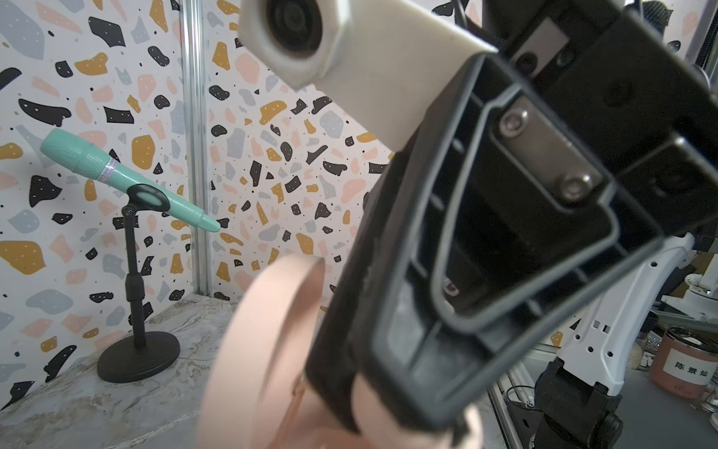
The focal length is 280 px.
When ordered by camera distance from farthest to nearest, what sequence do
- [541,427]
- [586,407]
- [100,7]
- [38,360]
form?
[100,7]
[38,360]
[541,427]
[586,407]

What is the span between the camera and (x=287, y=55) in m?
0.10

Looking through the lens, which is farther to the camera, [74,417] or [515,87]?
[74,417]

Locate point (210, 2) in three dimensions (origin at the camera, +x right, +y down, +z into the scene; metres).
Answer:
(-0.324, -0.455, 0.643)

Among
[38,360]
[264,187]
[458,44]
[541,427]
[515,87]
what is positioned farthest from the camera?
[264,187]

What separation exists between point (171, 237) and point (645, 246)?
793 millimetres

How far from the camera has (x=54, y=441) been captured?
0.35 metres

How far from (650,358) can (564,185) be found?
903mm

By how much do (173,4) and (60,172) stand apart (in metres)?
0.39

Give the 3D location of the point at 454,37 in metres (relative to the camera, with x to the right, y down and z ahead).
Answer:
(0.031, -0.056, 0.093)

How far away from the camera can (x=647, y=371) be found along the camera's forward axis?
2.020 ft

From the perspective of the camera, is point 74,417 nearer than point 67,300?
Yes

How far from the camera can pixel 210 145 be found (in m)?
0.71

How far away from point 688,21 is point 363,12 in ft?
2.60

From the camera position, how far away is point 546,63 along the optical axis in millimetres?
81

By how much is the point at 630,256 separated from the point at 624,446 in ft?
2.02

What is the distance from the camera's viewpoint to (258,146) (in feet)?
2.30

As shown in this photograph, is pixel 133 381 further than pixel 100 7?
No

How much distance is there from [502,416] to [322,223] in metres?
0.53

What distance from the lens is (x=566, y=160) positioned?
0.228 ft

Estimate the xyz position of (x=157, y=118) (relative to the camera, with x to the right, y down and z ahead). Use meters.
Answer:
(-0.419, -0.204, 0.599)

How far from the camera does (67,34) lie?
43.8 cm

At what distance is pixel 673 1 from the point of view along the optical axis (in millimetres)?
520
